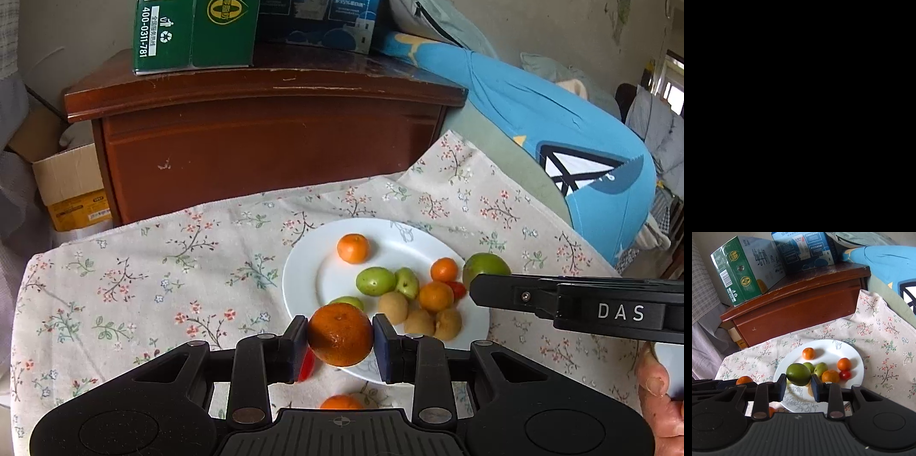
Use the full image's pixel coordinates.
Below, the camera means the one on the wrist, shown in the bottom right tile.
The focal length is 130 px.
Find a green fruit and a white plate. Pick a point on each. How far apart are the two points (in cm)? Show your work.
Green fruit: pixel (798, 374), depth: about 14.1 cm
White plate: pixel (855, 354), depth: about 27.3 cm
Offset in the image plane: about 13.0 cm
Depth offset = 27.3 - 14.1 = 13.2 cm
Straight-line distance = sqrt(offset in the image plane^2 + depth offset^2) = sqrt(13.0^2 + 13.2^2) = 18.5 cm
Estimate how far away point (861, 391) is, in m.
0.079
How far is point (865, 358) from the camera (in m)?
0.273
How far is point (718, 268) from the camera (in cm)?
28.5
